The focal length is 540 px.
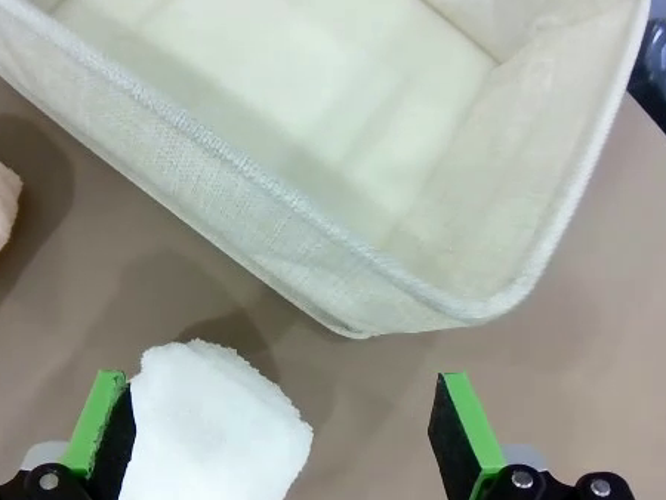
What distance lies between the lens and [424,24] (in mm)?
318

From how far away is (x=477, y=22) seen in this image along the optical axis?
0.311 m

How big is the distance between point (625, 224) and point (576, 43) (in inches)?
6.17

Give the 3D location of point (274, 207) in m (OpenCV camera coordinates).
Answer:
(-0.018, -0.013, 0.167)

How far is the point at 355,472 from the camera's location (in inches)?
11.15

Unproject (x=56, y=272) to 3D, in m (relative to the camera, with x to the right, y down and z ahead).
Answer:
(-0.143, 0.012, 0.253)

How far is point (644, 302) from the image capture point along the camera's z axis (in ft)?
1.134

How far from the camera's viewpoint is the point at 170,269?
268 millimetres

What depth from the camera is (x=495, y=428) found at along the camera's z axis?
306 mm

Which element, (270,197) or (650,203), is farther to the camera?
(650,203)

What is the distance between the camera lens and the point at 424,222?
282 mm

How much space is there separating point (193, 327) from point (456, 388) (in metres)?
0.175

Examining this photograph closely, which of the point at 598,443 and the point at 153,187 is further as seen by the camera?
the point at 598,443

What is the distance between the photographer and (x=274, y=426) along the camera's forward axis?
0.212 metres

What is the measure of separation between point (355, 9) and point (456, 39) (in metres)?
0.069

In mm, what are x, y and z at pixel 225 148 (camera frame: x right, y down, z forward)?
(-31, -30, 153)

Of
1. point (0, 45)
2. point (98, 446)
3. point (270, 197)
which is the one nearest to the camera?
point (98, 446)

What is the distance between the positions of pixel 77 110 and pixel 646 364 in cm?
39.3

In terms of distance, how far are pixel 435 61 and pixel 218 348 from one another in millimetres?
217

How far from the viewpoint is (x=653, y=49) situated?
1.242 metres

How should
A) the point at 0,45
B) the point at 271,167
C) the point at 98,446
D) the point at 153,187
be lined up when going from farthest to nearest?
1. the point at 271,167
2. the point at 153,187
3. the point at 0,45
4. the point at 98,446

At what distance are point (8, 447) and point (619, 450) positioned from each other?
1.290 feet

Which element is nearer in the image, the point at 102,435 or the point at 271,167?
the point at 102,435
